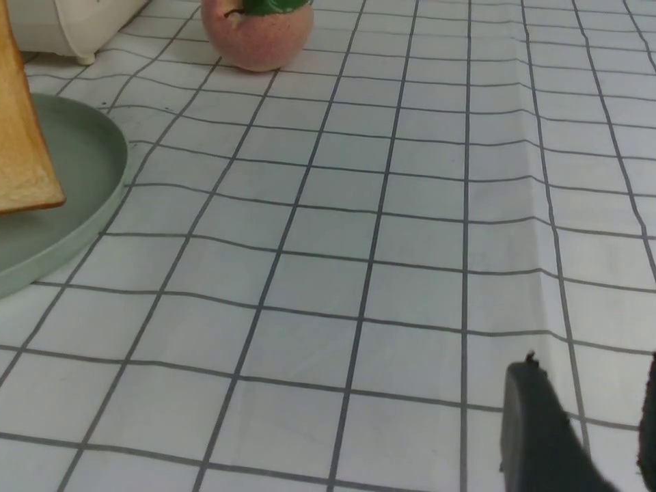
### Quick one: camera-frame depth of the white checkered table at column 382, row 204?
343 mm from the camera.

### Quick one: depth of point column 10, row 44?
304 mm from the camera.

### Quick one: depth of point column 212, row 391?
253 mm from the camera.

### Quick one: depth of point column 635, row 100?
427 mm from the camera.

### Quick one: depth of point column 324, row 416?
242 mm from the camera.

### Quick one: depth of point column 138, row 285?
300 mm from the camera.

